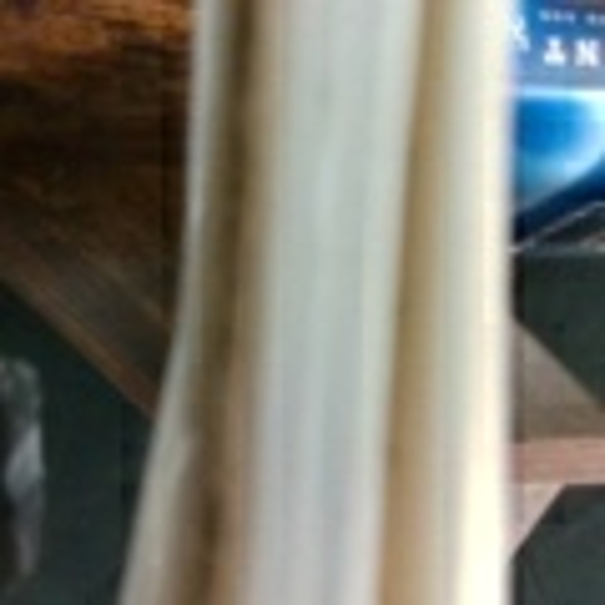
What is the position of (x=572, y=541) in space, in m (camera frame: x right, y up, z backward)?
(0.200, -0.177, -0.633)

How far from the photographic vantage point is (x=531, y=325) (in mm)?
557

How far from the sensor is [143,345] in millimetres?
333

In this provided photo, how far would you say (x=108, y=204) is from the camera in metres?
0.34

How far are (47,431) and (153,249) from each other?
30.1 cm

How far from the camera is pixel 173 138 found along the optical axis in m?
0.31

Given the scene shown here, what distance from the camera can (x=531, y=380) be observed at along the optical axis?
36.3 centimetres

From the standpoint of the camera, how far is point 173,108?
11.17 inches

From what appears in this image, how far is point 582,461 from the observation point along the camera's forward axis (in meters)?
0.20

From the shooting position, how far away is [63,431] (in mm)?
583

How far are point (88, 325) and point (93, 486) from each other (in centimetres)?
29.8

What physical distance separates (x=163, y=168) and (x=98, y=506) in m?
0.34

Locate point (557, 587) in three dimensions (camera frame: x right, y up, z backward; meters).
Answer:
(0.189, -0.215, -0.636)

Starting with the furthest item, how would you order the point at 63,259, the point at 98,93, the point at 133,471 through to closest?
the point at 133,471 > the point at 63,259 > the point at 98,93

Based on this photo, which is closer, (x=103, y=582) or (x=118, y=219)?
(x=118, y=219)

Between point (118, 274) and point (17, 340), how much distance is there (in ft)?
0.91

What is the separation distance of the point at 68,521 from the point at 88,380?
11.1 cm

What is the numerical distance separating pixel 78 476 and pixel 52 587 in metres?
0.09

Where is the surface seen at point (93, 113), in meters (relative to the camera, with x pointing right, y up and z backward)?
(-0.087, 0.079, -0.285)

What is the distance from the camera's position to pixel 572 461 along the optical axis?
0.664 ft

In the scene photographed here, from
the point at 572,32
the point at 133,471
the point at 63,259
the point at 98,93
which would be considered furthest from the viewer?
the point at 133,471

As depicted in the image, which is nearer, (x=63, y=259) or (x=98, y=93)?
(x=98, y=93)
